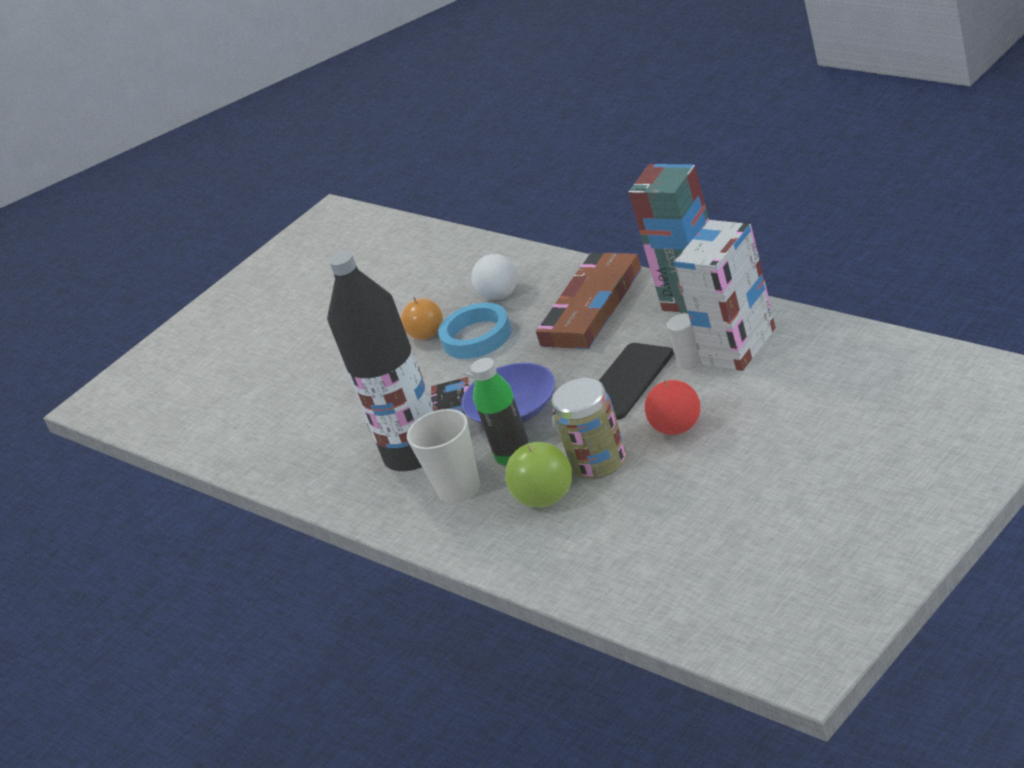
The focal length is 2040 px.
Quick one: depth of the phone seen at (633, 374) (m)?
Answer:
roughly 2.70 m
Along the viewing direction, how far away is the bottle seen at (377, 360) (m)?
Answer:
roughly 2.58 m
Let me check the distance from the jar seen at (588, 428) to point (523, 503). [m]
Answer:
roughly 0.12 m
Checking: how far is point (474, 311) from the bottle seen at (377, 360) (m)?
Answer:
roughly 0.36 m
